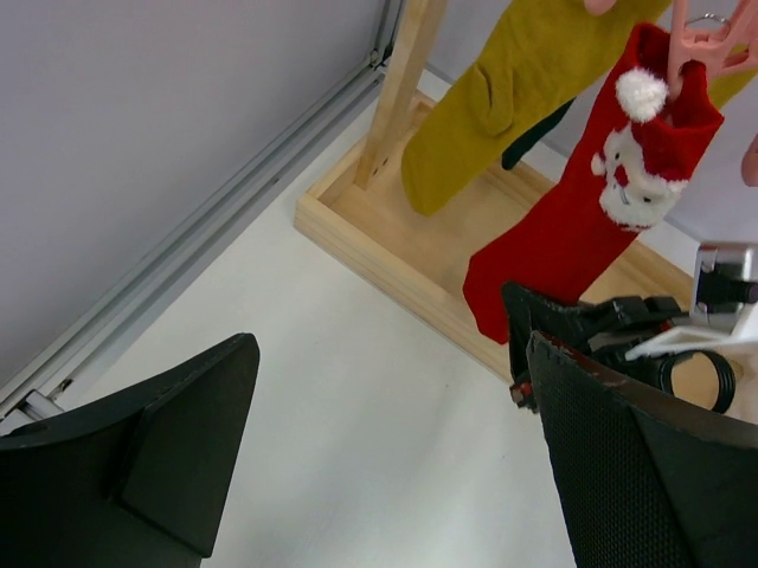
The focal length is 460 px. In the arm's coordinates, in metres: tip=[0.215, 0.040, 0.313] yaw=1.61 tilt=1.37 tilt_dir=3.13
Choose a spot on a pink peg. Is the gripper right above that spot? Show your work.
Pink peg: pixel (699, 47)
Where the gripper would land: (305, 462)
Gap right in the image ~ 0.113 m
Gap up in the image ~ 0.115 m
Image right, in the arm's axes = (cos(yaw), sin(yaw)) = (cos(1.61), sin(1.61)) = (-0.039, 0.999)
Image up, in the arm's axes = (-sin(yaw), cos(yaw)) = (-0.999, -0.039)
Move = gap right * image right + gap up * image up = 0.113 * (-0.039, 0.999) + 0.115 * (-0.999, -0.039) = (-0.119, 0.108) m
Target = tip + move = (0.215, 0.040) + (-0.119, 0.108) = (0.096, 0.148) m
Distance to move = sqrt((-0.119)**2 + 0.108**2) = 0.161 m
Lined up (within 0.02 m)? 0.161 >= 0.02, so no
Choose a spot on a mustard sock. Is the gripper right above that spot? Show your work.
Mustard sock: pixel (509, 95)
Where the gripper would land: (305, 462)
Gap right in the image ~ 0.100 m
Gap up in the image ~ 0.214 m
Image right, in the arm's axes = (cos(yaw), sin(yaw)) = (cos(1.61), sin(1.61)) = (-0.039, 0.999)
Image up, in the arm's axes = (-sin(yaw), cos(yaw)) = (-0.999, -0.039)
Move = gap right * image right + gap up * image up = 0.100 * (-0.039, 0.999) + 0.214 * (-0.999, -0.039) = (-0.218, 0.092) m
Target = tip + move = (0.215, 0.040) + (-0.218, 0.092) = (-0.003, 0.132) m
Distance to move = sqrt((-0.218)**2 + 0.092**2) = 0.237 m
Lined up (within 0.02 m)? 0.237 >= 0.02, so no
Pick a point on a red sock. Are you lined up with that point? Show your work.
Red sock: pixel (592, 225)
Where the gripper would land: (305, 462)
Gap right in the image ~ 0.128 m
Gap up in the image ~ 0.098 m
Image right, in the arm's axes = (cos(yaw), sin(yaw)) = (cos(1.61), sin(1.61)) = (-0.039, 0.999)
Image up, in the arm's axes = (-sin(yaw), cos(yaw)) = (-0.999, -0.039)
Move = gap right * image right + gap up * image up = 0.128 * (-0.039, 0.999) + 0.098 * (-0.999, -0.039) = (-0.103, 0.124) m
Target = tip + move = (0.215, 0.040) + (-0.103, 0.124) = (0.112, 0.164) m
Distance to move = sqrt((-0.103)**2 + 0.124**2) = 0.161 m
Lined up (within 0.02 m)? 0.161 >= 0.02, so no
